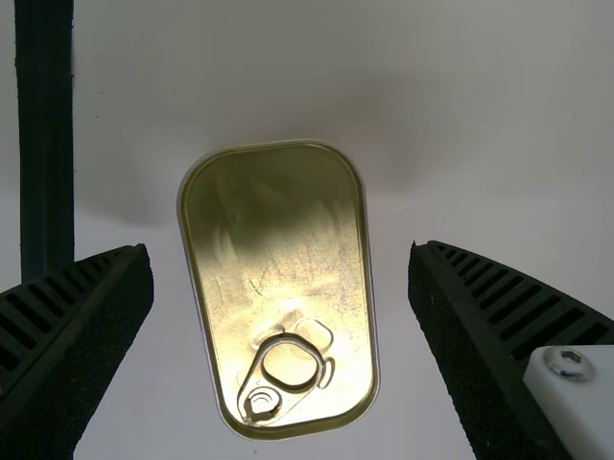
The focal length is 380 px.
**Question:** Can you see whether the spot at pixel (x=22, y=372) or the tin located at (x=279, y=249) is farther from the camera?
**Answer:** the tin located at (x=279, y=249)

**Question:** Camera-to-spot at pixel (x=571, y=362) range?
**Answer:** ~0.060 m

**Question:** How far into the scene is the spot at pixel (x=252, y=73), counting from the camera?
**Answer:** ~0.148 m

